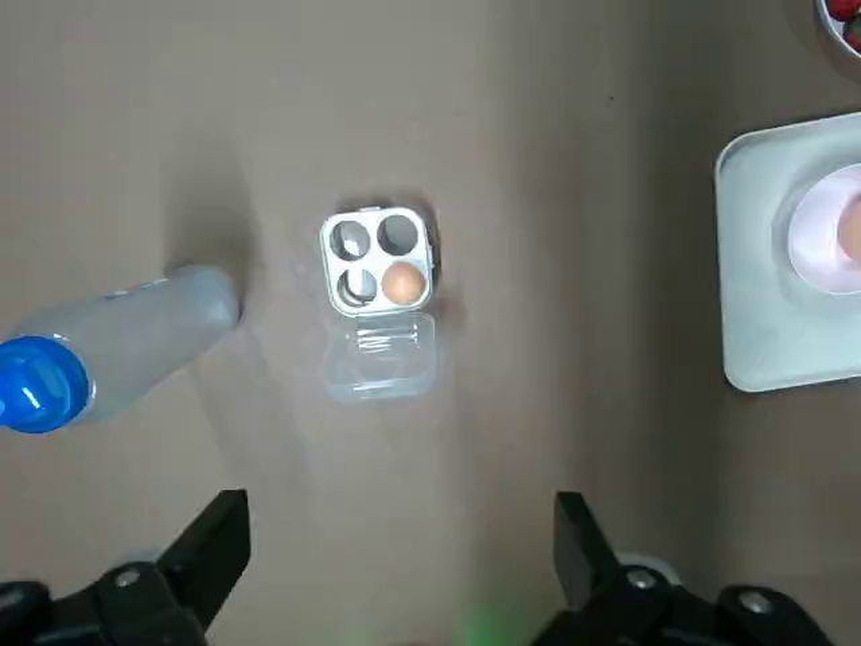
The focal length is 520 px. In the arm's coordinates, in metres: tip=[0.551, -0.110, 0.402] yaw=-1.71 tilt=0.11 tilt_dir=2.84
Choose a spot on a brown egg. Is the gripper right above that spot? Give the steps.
Brown egg: pixel (401, 279)
Where the gripper would land: (437, 288)
Error right in the picture ≈ -0.033 m
Error up in the picture ≈ 0.018 m
Picture right, in the arm's axes = (cos(yaw), sin(yaw)) = (cos(-1.71), sin(-1.71)) = (-0.139, -0.990)
Picture up, in the arm's axes = (-sin(yaw), cos(yaw)) = (0.990, -0.139)
Move = error right × picture right + error up × picture up = -0.033 × (-0.139, -0.990) + 0.018 × (0.990, -0.139) = (0.022, 0.030) m
Goal = tip + move = (0.551, -0.110) + (0.022, 0.030) = (0.573, -0.080) m
Length of the move = √(0.022² + 0.030²) = 0.037 m
Lined up (within 0.02 m)? 0.037 ≥ 0.02, so no
